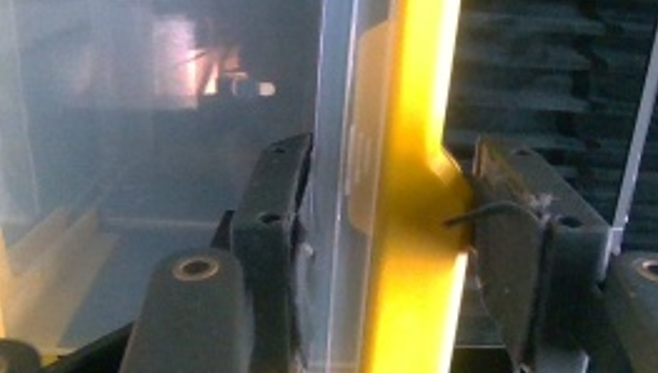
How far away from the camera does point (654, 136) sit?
2.16 metres

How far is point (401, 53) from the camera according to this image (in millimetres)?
77

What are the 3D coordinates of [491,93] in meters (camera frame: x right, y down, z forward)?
(0.626, -0.357, 2.061)

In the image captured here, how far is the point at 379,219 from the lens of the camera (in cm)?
8.6

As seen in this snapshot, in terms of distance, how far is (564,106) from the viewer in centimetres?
208.6

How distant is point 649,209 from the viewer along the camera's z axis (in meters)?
2.29

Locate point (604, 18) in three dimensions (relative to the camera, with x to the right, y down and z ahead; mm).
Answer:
(1027, -626, 1966)

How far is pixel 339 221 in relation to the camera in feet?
0.29

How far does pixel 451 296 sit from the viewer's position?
0.304 ft

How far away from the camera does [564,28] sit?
1.98 metres

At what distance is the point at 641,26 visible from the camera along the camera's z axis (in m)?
1.99

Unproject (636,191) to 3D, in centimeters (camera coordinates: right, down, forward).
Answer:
(129.1, 2.0, 225.0)

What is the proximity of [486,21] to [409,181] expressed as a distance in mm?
2046
